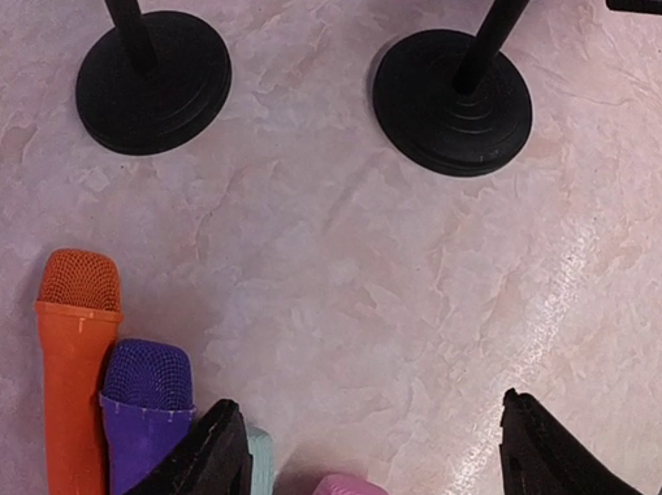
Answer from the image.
Within the frame, could more equal-width items be lined up side by side to the right of the sparkly microphone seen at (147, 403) than to its left?
yes
If someone said the camera shows the sparkly microphone on the gripper's left, would you disagree or agree?
agree
